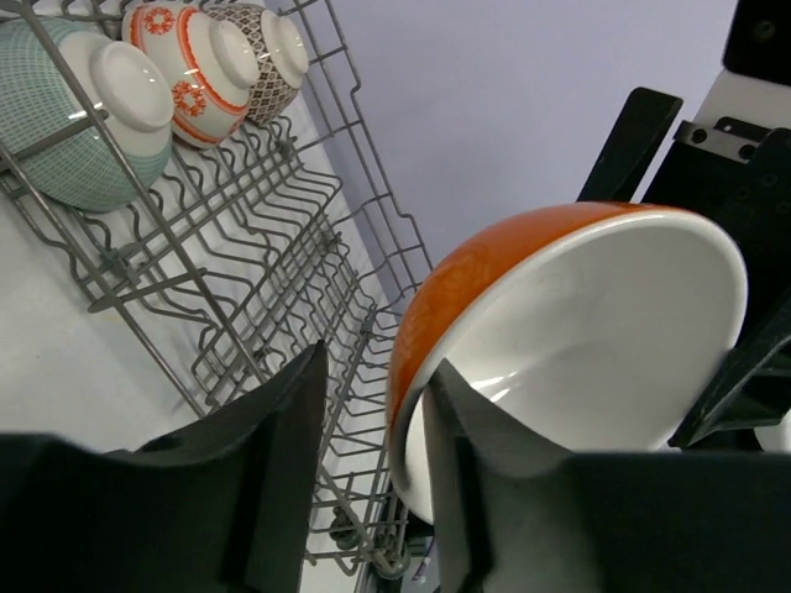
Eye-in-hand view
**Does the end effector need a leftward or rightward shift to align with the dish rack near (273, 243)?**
left

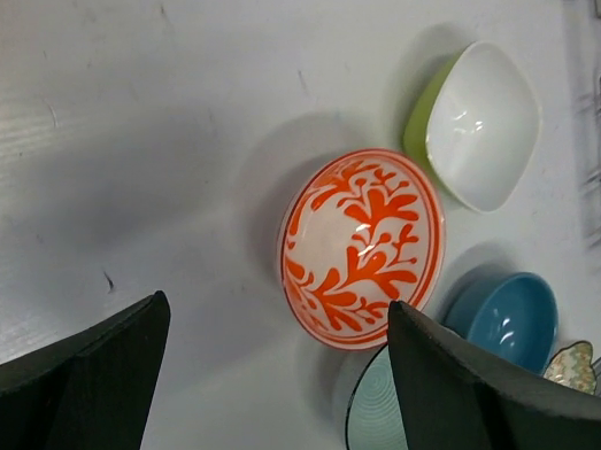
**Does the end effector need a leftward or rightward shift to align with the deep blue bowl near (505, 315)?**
right

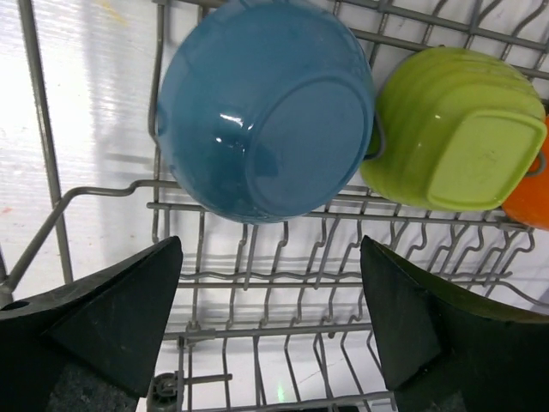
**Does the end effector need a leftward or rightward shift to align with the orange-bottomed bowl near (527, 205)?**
right

